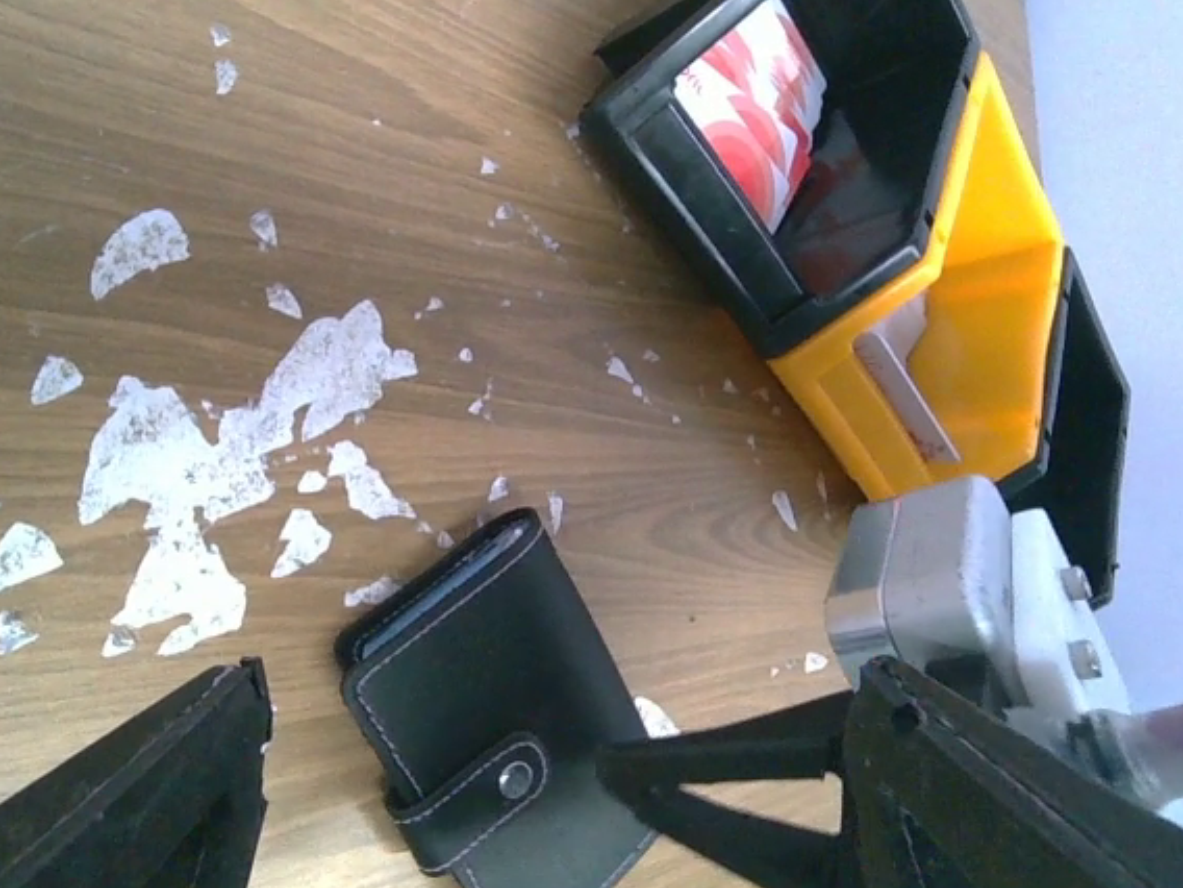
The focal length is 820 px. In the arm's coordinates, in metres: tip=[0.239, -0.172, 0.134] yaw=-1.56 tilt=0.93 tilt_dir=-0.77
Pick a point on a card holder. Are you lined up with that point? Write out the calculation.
Card holder: pixel (484, 691)
Going straight down, the gripper lands at: (180, 638)
Error right in the image ≈ 0.073 m
Error up in the image ≈ -0.019 m
Image right, in the arm's axes = (cos(yaw), sin(yaw)) = (cos(-1.56), sin(-1.56)) = (0.011, -1.000)
Image up, in the arm's axes = (-sin(yaw), cos(yaw)) = (1.000, 0.011)
Move = error right * image right + error up * image up = 0.073 * (0.011, -1.000) + (-0.019) * (1.000, 0.011) = (-0.018, -0.073) m
New position = tip + move = (0.239, -0.172) + (-0.018, -0.073) = (0.221, -0.245) m
Length of the move = sqrt((-0.018)^2 + (-0.073)^2) = 0.075 m
Lined up (within 0.02 m)? 0.075 >= 0.02, so no
